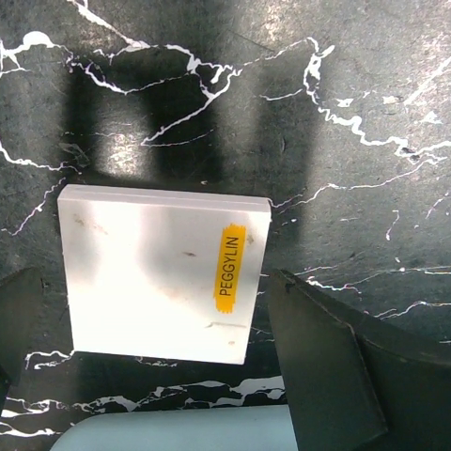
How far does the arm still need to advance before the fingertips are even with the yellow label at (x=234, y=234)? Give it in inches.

about 0.4in

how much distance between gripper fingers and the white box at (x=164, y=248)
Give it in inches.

about 0.5in

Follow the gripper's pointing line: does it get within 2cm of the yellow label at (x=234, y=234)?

no

